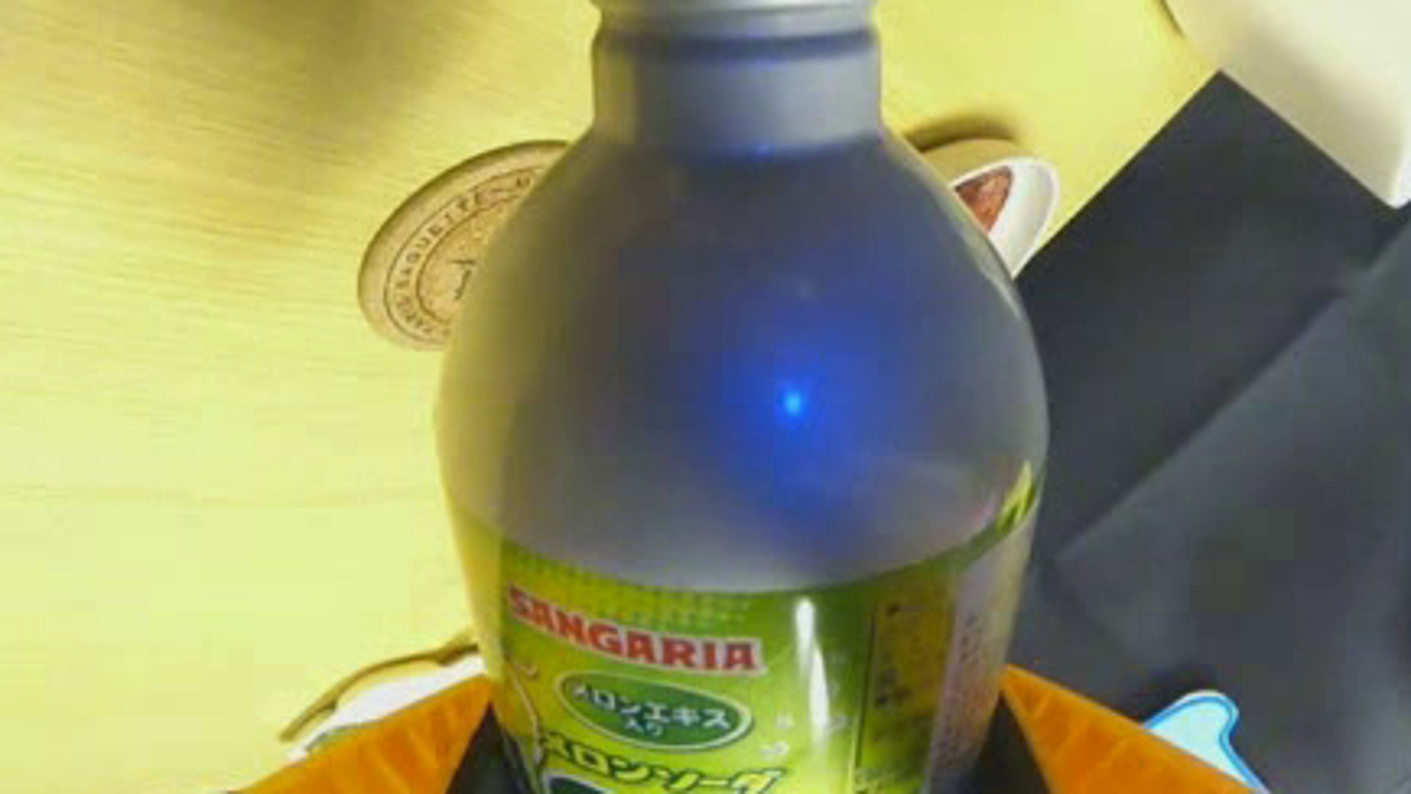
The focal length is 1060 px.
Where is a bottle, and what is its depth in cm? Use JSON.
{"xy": [742, 356], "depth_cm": 8.5}
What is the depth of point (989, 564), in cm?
9.6
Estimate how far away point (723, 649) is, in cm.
8.9
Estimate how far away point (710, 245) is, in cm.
8.7
